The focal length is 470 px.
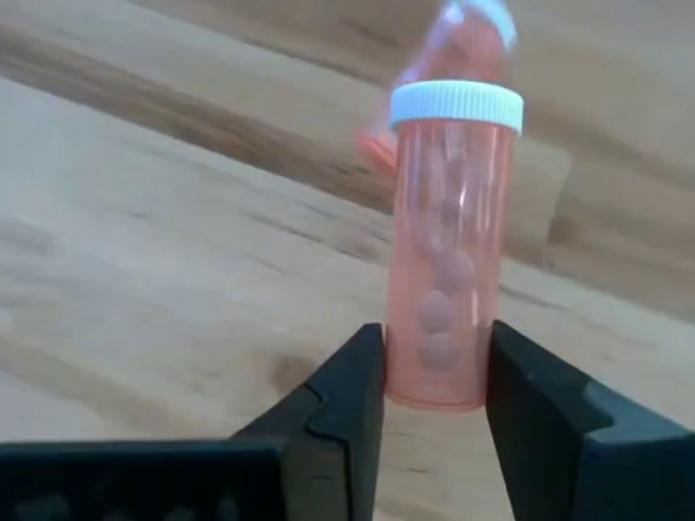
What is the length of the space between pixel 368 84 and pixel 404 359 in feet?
0.38

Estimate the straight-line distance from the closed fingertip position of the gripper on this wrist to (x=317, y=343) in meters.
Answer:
0.06

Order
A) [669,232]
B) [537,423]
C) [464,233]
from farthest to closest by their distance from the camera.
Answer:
[669,232], [464,233], [537,423]

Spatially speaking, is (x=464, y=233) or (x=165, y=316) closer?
(x=464, y=233)

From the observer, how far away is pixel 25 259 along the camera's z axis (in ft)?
0.59

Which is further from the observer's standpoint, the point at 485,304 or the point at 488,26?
the point at 488,26

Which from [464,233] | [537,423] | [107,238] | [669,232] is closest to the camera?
[537,423]

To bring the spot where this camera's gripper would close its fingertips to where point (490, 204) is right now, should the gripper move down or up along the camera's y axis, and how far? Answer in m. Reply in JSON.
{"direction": "up", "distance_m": 0.030}

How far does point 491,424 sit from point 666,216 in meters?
0.12

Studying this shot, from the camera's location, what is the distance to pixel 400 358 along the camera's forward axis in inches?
3.91

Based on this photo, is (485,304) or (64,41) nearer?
(485,304)

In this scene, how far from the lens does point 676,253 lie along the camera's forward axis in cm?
15.2

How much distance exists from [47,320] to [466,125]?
16.2 cm

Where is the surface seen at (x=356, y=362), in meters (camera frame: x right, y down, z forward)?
(0.002, 0.018, 0.083)

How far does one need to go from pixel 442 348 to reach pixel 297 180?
0.319 feet

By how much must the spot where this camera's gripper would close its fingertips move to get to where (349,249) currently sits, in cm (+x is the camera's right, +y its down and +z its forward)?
(-2.0, -2.2, 5.9)

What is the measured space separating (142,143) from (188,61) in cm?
3.6

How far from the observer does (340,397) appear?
0.07m

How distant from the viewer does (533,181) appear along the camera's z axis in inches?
6.37

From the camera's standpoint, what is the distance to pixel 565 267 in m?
0.16

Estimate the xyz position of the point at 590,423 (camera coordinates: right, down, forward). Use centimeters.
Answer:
(3.2, 2.2, 5.9)

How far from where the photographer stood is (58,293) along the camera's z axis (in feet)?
0.58

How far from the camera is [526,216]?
160 mm

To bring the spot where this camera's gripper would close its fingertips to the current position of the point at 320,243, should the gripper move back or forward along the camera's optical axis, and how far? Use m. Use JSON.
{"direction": "forward", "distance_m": 0.060}

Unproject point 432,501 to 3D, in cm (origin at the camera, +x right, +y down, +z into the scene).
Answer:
(2.8, 7.9, 15.2)

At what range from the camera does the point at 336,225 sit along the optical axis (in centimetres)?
16.8

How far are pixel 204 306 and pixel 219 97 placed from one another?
78 mm
